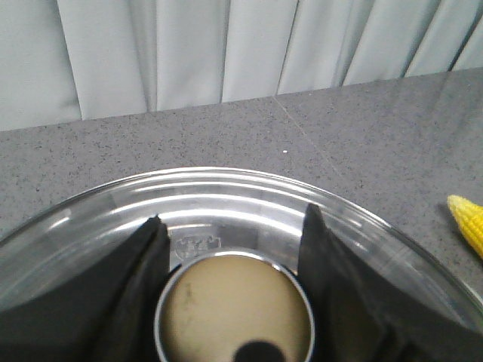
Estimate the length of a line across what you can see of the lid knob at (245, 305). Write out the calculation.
Actual size ≈ 4.0 cm
Edges: (157, 305), (309, 305)
Size in the image = 309 - 157 = 152 px
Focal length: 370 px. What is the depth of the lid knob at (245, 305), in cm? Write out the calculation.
Distance = focal length · actual size / size in the image = 370 · 4.0 / 152 = 9.7 cm
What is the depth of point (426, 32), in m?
0.624
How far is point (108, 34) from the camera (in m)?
0.408
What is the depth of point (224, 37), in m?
0.489
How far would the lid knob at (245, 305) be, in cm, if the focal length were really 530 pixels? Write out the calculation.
Distance = focal length · actual size / size in the image = 530 · 4.0 / 152 = 13.9 cm
